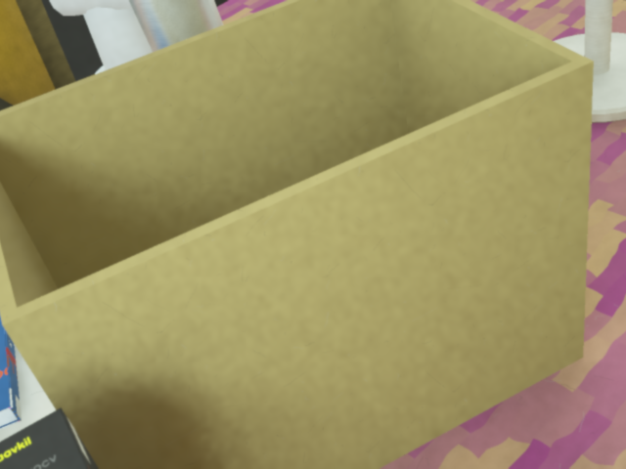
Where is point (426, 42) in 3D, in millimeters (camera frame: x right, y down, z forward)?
(75, -127, 526)

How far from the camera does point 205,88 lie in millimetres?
522

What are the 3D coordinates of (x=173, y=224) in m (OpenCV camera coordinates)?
(-0.100, -0.007, 0.566)

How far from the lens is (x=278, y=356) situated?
0.402 metres

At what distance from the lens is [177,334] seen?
365 mm

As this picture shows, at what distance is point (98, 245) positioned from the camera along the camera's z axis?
0.548 m

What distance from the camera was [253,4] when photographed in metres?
1.096

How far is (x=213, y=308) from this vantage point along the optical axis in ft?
1.203

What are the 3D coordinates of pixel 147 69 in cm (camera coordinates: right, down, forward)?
(-10.4, -10.4, 49.8)

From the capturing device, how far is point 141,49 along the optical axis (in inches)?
34.84

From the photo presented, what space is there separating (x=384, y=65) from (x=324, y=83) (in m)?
0.049

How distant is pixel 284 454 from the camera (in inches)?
17.51

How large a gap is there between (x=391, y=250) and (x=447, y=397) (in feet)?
0.435

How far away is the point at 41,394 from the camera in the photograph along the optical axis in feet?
1.958

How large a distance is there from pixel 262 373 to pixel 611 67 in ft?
1.755

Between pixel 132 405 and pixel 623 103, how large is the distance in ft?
1.775

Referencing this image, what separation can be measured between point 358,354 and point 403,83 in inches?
9.49

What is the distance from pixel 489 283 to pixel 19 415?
1.173 feet

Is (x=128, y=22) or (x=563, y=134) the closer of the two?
(x=563, y=134)
